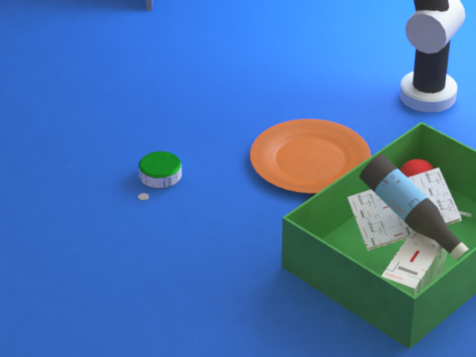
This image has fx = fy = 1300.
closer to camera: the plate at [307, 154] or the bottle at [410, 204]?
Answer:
The bottle
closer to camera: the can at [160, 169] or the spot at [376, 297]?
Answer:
The spot at [376, 297]
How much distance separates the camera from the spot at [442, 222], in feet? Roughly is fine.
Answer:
8 feet
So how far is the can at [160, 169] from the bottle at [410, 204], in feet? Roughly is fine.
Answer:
2 feet
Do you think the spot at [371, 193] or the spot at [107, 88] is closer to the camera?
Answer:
The spot at [371, 193]
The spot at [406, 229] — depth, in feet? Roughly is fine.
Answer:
8 feet
